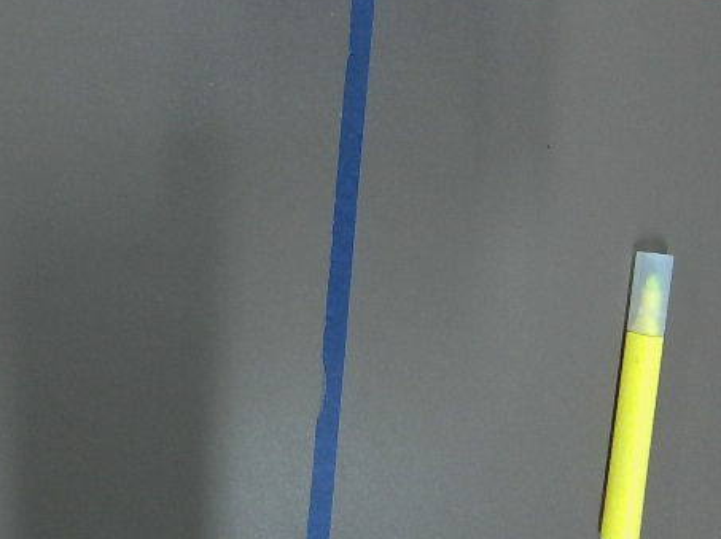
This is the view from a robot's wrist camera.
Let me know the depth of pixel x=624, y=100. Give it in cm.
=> 33.1 centimeters
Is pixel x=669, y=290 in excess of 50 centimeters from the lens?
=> No
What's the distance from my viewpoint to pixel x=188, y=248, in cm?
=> 32.1 centimeters
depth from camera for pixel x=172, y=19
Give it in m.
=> 0.313 meters
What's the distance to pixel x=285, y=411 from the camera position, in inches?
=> 13.0 inches
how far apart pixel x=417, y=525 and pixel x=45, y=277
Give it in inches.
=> 7.9 inches
